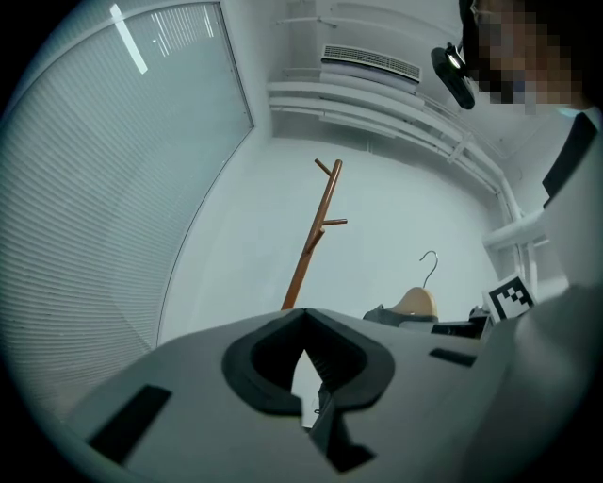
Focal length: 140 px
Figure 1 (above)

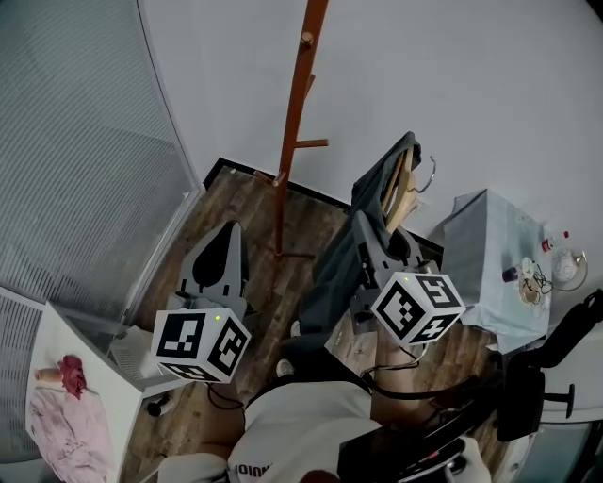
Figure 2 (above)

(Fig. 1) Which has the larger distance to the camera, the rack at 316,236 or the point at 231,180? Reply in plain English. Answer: the point at 231,180
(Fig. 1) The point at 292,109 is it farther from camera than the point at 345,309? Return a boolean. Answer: true
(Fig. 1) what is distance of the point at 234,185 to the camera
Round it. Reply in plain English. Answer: I'd estimate 95 centimeters.
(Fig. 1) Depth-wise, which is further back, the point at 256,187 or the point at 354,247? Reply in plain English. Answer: Farther: the point at 256,187
